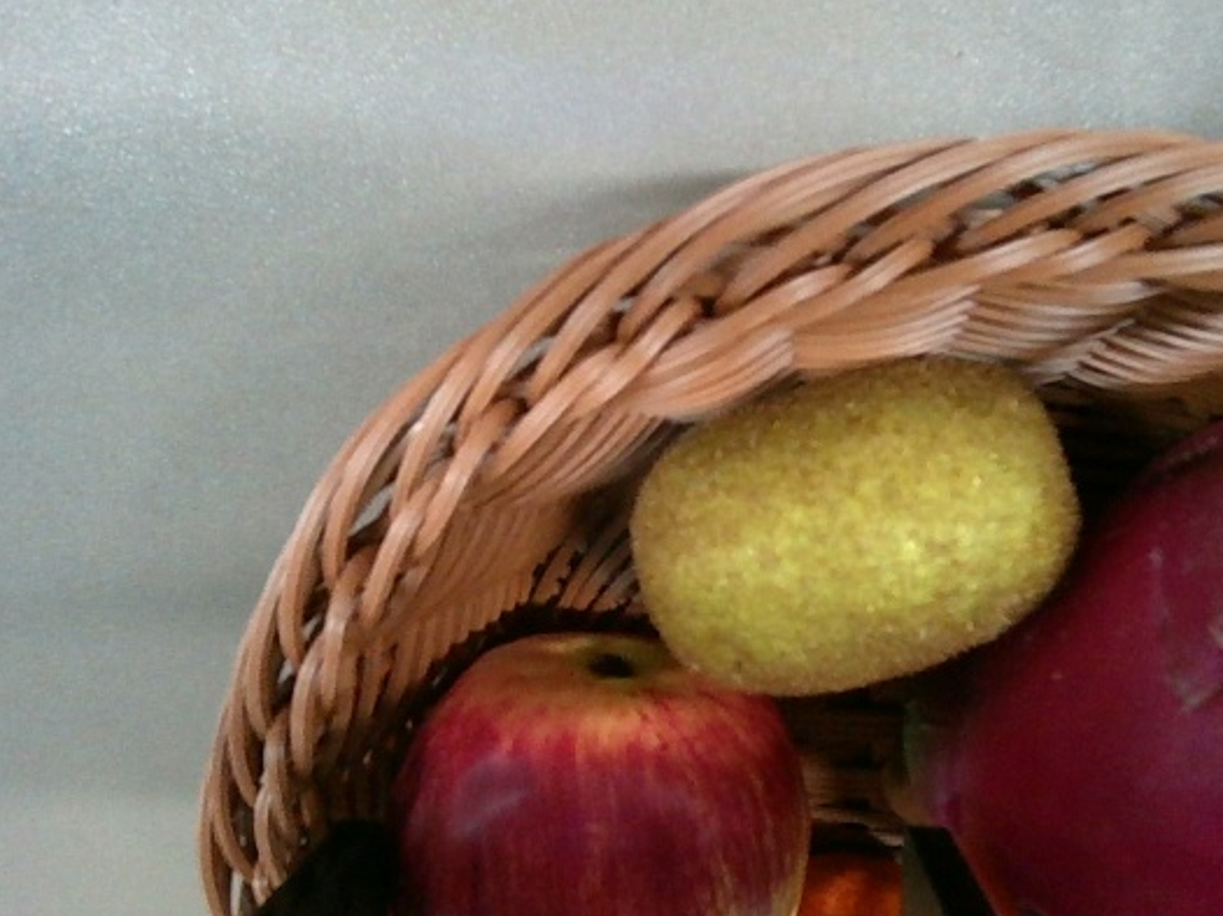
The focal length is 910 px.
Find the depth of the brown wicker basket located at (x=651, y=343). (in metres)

It's about 0.107 m away.

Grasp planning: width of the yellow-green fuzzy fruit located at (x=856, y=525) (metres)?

I'd put it at 0.042 m.

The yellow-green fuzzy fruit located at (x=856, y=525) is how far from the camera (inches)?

Estimated at 4.5 in.

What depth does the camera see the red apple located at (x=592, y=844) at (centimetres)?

Roughly 12.5 cm.

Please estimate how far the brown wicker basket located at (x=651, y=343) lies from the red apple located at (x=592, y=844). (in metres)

Just about 0.068 m.

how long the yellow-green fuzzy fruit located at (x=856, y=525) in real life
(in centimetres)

It's 6.1 cm long.

